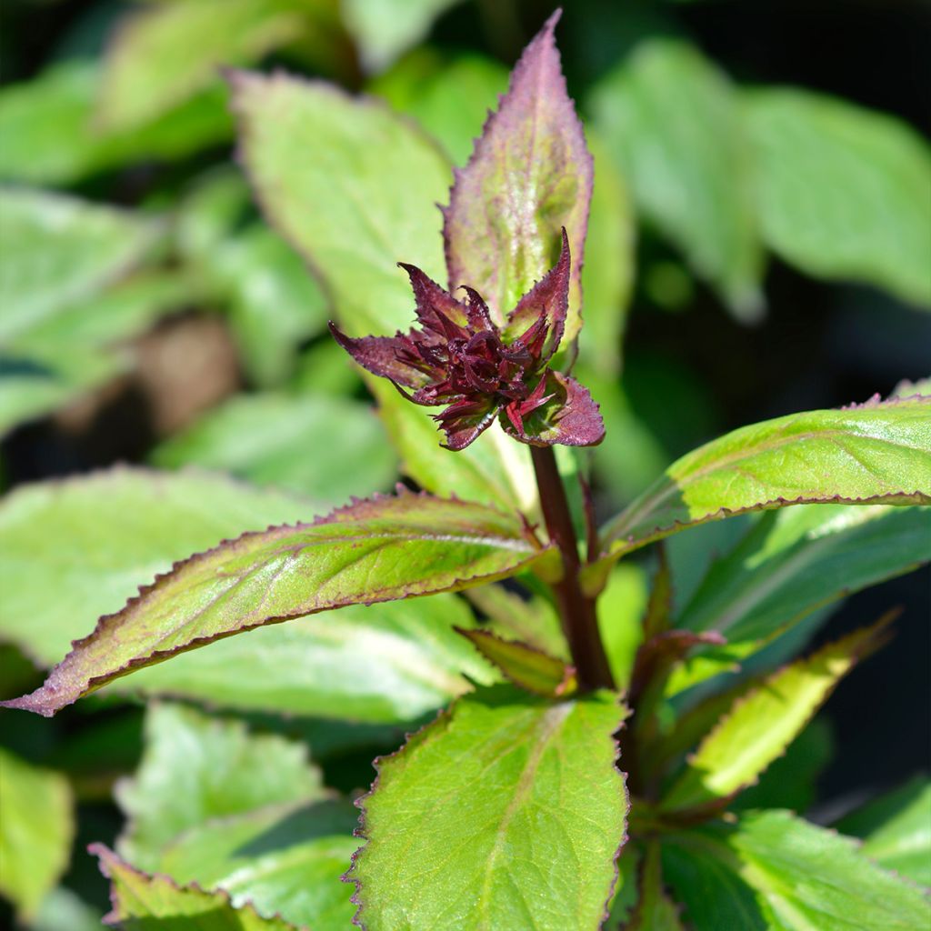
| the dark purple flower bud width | 3 cm |
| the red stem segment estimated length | 3 cm |
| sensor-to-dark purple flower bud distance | 19 cm |
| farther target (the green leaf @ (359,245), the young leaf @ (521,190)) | the green leaf |
